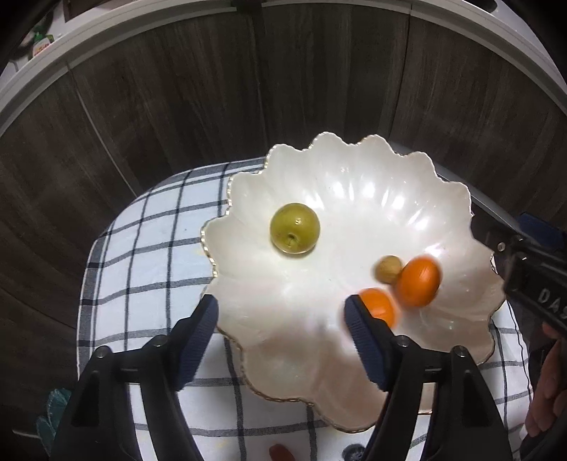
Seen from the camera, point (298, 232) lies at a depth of 192 mm.
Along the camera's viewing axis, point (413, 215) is 226 mm out.
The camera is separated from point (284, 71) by 433 mm.
